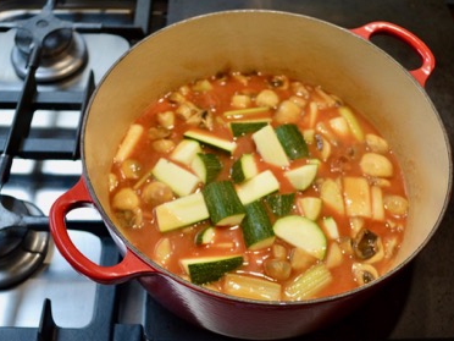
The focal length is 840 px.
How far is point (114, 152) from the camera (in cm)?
72.0
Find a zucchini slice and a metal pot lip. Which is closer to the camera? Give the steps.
Zucchini slice: pixel (210, 268), depth ~ 64.3 cm
Metal pot lip: pixel (238, 298), depth ~ 55.2 cm
Depths: 55.2 < 64.3
Closer to the camera: metal pot lip
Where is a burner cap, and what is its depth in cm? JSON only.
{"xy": [4, 248], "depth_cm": 65.6}
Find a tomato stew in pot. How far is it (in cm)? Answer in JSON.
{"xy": [260, 190], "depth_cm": 70.2}
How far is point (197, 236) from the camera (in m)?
0.671
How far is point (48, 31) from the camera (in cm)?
76.1
